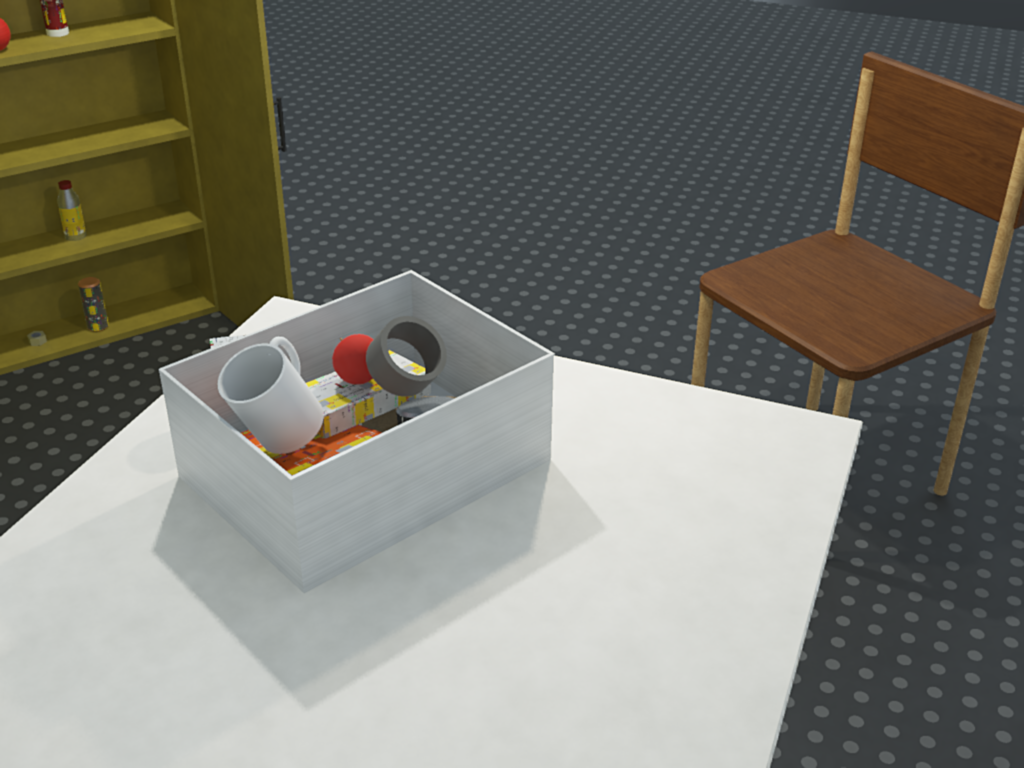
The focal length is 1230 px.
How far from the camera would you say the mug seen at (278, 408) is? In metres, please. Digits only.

1.46

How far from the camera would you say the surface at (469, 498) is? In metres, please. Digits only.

1.59

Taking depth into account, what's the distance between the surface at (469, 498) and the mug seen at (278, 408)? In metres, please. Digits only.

0.28

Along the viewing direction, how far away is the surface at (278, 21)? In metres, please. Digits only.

5.39

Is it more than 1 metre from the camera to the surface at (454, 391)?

Yes.

